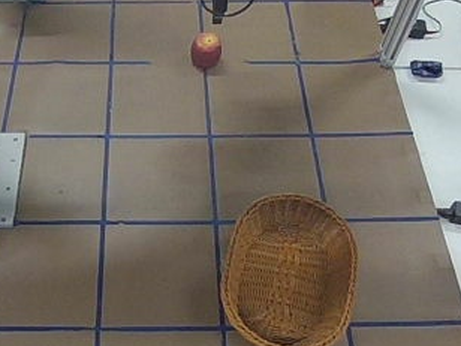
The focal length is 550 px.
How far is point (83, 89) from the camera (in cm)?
137.7
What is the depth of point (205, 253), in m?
1.142
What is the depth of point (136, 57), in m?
1.433
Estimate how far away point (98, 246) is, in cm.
114.9
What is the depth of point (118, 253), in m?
1.144
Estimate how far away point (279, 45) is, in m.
1.449
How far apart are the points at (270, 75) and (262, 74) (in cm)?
1.9
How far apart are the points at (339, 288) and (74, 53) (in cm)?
90.1
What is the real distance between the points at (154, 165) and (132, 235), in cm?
19.4
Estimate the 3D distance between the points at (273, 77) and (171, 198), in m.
0.450
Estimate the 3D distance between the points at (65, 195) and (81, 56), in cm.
44.1
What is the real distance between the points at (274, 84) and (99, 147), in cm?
47.3
